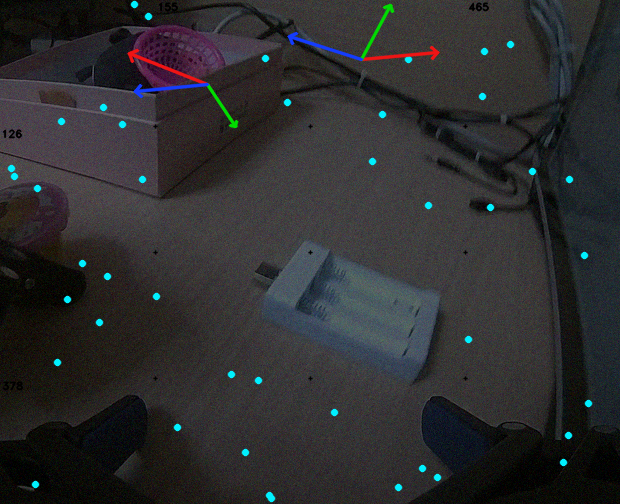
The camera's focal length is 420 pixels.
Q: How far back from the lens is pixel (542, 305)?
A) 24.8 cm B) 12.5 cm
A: A) 24.8 cm
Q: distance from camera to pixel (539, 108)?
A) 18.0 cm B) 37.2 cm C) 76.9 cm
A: B) 37.2 cm
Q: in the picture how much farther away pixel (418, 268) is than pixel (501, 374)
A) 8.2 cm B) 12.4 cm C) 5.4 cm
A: C) 5.4 cm
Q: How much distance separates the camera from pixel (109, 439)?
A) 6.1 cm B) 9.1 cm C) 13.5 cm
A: B) 9.1 cm
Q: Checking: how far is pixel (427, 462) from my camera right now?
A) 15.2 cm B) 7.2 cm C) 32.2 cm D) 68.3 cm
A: A) 15.2 cm
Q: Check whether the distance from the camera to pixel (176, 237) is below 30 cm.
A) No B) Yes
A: B) Yes
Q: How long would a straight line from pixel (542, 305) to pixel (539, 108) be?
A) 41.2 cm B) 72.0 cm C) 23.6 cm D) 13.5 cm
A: C) 23.6 cm
